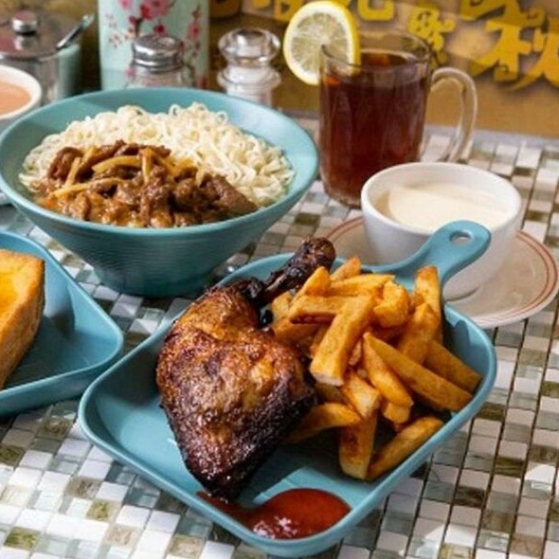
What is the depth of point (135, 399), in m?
1.127
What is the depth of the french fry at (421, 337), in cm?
112.6
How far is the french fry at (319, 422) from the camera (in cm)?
109.6
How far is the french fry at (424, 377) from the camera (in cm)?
111.0
